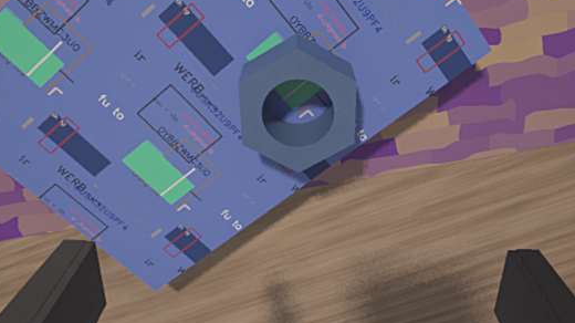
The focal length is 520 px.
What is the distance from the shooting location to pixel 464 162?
22.6cm

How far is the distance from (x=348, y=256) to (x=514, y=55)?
0.116 m

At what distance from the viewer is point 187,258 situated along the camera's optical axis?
0.228 metres

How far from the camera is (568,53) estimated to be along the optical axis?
0.666ft

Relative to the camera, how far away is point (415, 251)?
0.249 m

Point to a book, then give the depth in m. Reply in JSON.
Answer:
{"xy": [160, 89], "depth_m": 0.193}

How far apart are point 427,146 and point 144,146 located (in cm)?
11.7

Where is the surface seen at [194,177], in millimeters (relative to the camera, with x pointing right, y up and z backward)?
(-37, -6, -210)

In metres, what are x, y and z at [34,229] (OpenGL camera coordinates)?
(-0.116, -0.031, -0.245)

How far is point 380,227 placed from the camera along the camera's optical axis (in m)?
0.243

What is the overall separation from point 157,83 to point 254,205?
62mm

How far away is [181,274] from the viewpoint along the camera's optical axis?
257mm

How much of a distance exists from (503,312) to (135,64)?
0.146m

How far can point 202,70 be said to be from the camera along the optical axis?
0.189 metres

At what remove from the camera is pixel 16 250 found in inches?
9.88

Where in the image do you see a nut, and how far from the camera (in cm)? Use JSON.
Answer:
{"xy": [302, 136], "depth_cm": 18.7}
